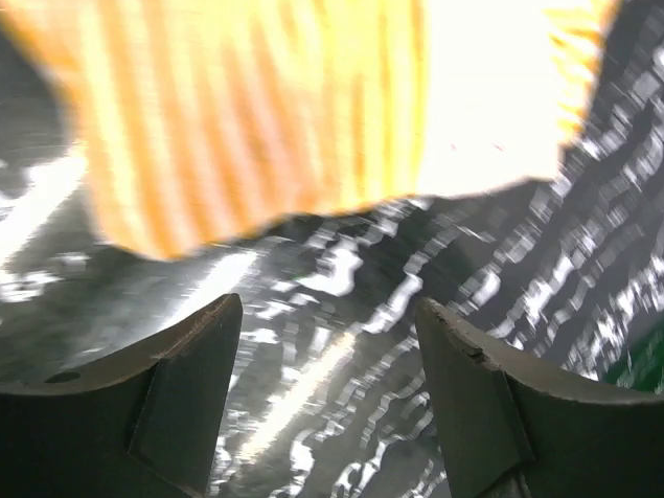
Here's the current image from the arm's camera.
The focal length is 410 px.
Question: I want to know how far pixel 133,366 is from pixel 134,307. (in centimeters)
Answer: About 16.5 cm

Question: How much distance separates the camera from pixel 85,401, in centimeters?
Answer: About 5.5 cm

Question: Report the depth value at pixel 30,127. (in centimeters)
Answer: About 19.2 cm

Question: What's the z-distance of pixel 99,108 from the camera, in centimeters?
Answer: About 15.2 cm

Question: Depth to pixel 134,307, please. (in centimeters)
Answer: About 22.8 cm

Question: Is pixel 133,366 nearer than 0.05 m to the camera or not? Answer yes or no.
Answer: No

